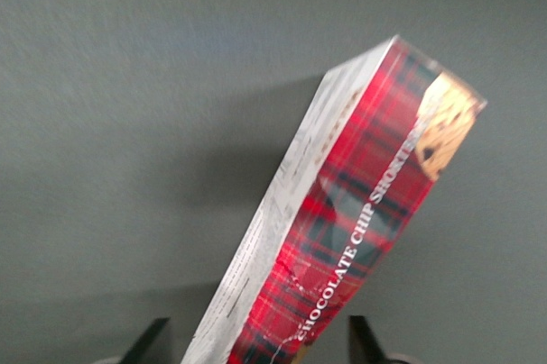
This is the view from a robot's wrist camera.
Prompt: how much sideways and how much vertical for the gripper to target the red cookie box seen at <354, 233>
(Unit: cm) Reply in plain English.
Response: Lining up the fingers on the red cookie box seen at <354, 233> means moving them 3.6 centimeters to the right and 5.1 centimeters up.

